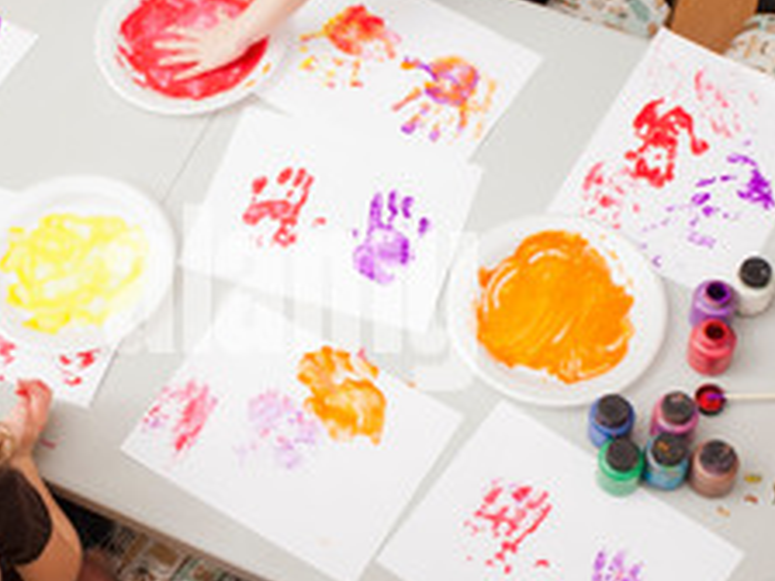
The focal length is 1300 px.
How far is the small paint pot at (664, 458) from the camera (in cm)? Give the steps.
Edge pixels: (667, 433), (667, 491)
Actual span ≈ 6.3 cm
Span in the image = 491 - 433 = 58 px
Distance from the camera = focal length × actual span / span in the image = 1300 × 6.3 / 58 = 141.2 cm
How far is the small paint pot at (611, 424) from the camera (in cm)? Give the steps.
Edge pixels: (605, 395), (605, 444)
Actual span ≈ 5.5 cm
Span in the image = 444 - 395 = 49 px
Distance from the camera = focal length × actual span / span in the image = 1300 × 5.5 / 49 = 145.9 cm
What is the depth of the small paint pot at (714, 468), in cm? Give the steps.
Edge pixels: (714, 439), (714, 499)
Actual span ≈ 6.5 cm
Span in the image = 499 - 439 = 60 px
Distance from the camera = focal length × actual span / span in the image = 1300 × 6.5 / 60 = 140.8 cm
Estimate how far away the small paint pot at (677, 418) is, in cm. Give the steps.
Edge pixels: (650, 415), (699, 415)
Actual span ≈ 5.4 cm
Span in the image = 699 - 650 = 49 px
Distance from the camera = focal length × actual span / span in the image = 1300 × 5.4 / 49 = 143.3 cm
